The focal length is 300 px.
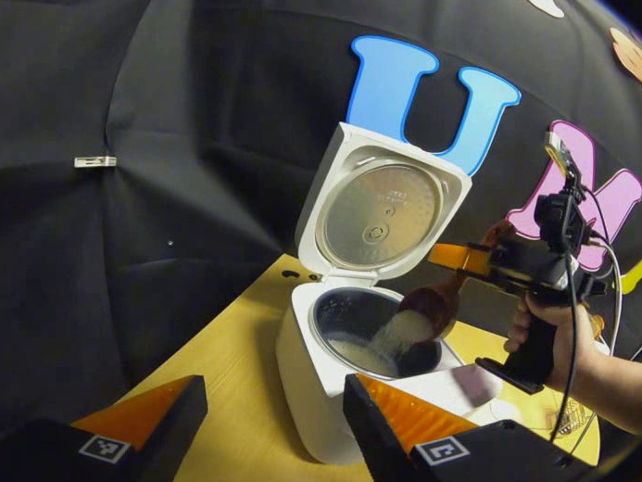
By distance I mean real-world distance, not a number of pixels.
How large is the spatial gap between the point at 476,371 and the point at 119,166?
2.491 feet

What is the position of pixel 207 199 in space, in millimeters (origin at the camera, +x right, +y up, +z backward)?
(-273, 117, -681)

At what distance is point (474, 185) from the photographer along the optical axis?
0.54 metres

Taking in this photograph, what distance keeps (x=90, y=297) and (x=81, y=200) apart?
0.842 ft

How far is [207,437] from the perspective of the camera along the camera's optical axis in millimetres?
267

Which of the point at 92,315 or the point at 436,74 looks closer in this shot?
the point at 436,74

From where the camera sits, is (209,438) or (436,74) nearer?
(209,438)

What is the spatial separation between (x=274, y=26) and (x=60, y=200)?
0.59m

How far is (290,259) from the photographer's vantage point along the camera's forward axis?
0.84 m

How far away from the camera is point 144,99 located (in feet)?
1.61

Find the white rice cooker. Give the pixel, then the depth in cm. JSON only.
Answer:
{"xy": [324, 399], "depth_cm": 25.6}

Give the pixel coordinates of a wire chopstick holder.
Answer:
(572, 417)

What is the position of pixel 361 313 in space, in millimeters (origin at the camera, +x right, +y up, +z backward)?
(73, -142, -498)

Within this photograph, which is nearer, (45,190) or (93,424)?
(93,424)

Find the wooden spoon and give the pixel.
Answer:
[431, 305]

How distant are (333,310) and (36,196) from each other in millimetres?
585

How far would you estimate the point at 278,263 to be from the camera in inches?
30.66

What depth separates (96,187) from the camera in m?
0.48

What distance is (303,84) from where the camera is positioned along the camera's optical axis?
0.51 metres

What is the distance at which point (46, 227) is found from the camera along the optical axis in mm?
381
